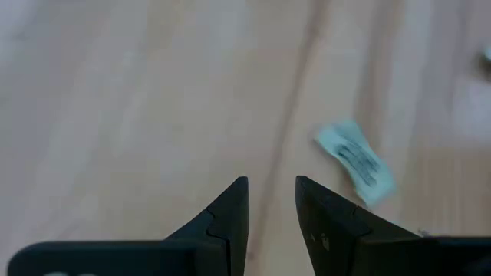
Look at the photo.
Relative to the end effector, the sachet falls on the right.
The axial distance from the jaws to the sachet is 57 mm.
